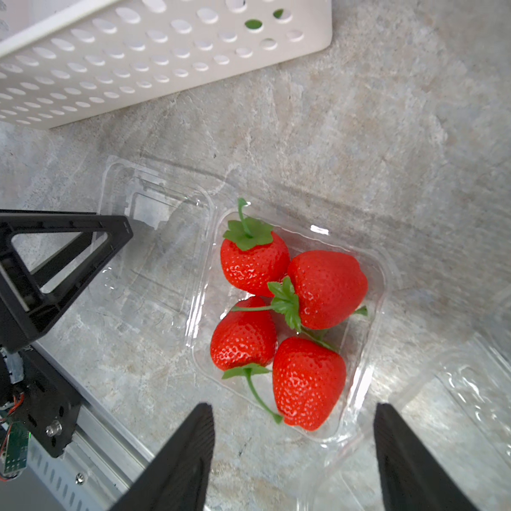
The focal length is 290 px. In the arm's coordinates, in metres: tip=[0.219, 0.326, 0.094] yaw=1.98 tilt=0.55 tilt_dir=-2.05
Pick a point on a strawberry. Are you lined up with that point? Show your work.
Strawberry: at (309, 369)
Spot straight below the gripper: (341, 353)
Offset right in the picture ≈ -0.013 m
Offset up in the picture ≈ -0.004 m
Picture right, in the arm's axes = (cos(yaw), sin(yaw)) = (cos(1.98), sin(1.98)) = (-0.398, 0.917)
Picture up, in the arm's axes = (-sin(yaw), cos(yaw)) = (-0.917, -0.398)
Move = offset right * picture right + offset up * picture up = -0.013 * (-0.398, 0.917) + (-0.004) * (-0.917, -0.398) = (0.009, -0.010) m
Target = tip + move = (0.219, 0.326) + (0.009, -0.010) = (0.228, 0.316) m
Length of the move = sqrt(0.009^2 + (-0.010)^2) = 0.013 m
Lined up (within 0.02 m)? 0.013 < 0.02, so yes
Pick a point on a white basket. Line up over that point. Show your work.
White basket: at (110, 54)
Spot straight below the gripper: (341, 353)
Offset right in the picture ≈ -0.116 m
Offset up in the picture ≈ 0.146 m
Picture right, in the arm's axes = (cos(yaw), sin(yaw)) = (cos(1.98), sin(1.98)) = (-0.398, 0.917)
Picture up, in the arm's axes = (-sin(yaw), cos(yaw)) = (-0.917, -0.398)
Move = offset right * picture right + offset up * picture up = -0.116 * (-0.398, 0.917) + 0.146 * (-0.917, -0.398) = (-0.088, -0.164) m
Target = tip + move = (0.219, 0.326) + (-0.088, -0.164) = (0.131, 0.162) m
Length of the move = sqrt((-0.088)^2 + (-0.164)^2) = 0.186 m
Lined up to begin with (within 0.02 m)? 0.186 >= 0.02, so no
